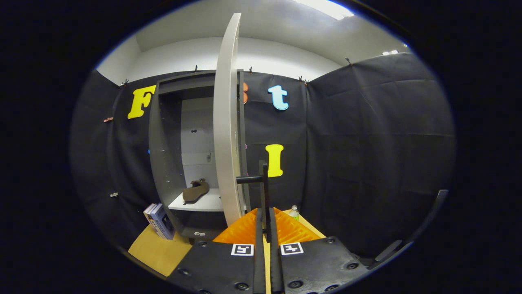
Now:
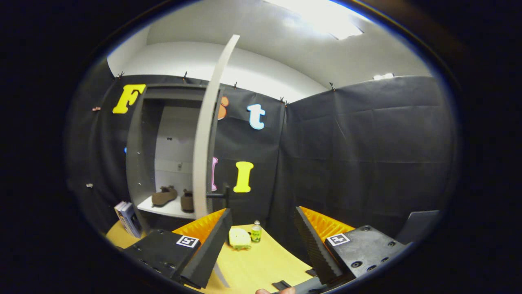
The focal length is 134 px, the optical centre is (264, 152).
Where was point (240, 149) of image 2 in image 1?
[268, 131]
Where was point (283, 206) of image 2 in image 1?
[317, 188]
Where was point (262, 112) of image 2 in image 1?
[284, 93]
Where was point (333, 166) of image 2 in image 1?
[366, 141]
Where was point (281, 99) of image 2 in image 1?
[300, 78]
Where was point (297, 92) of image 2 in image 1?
[314, 71]
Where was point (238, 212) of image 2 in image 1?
[274, 197]
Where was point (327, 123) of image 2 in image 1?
[352, 98]
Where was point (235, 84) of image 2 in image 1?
[250, 69]
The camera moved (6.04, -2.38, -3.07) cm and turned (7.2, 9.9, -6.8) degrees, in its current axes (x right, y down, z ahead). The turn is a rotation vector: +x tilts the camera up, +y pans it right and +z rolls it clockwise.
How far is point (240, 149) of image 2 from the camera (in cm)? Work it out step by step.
In image 1: (268, 131)
Lens distortion: small
Without the rotation = (268, 131) rotated by (-7.2, -9.9, 6.8) degrees = (246, 147)
Parallax in x = 246 - 240 = 6 px, too small to triangulate
Depth by eye: about 109.8 cm
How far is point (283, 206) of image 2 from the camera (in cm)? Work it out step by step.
In image 1: (317, 188)
Lens distortion: too large to triangulate
Depth by eye: about 113.5 cm
